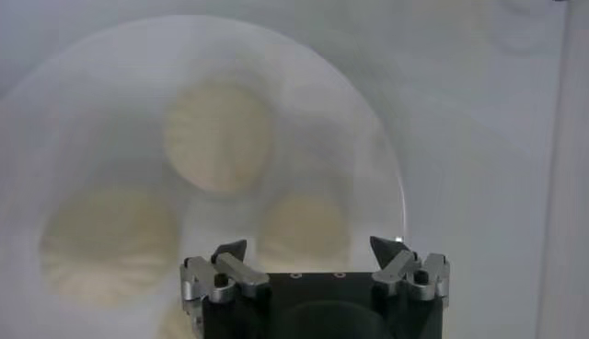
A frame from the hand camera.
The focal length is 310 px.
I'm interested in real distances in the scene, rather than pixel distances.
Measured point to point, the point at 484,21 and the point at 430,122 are 12.8 cm apart.
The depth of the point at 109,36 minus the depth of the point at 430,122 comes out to -9.8 cm.
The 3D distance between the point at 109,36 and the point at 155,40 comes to 2.9 cm.
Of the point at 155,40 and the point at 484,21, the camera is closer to the point at 155,40.
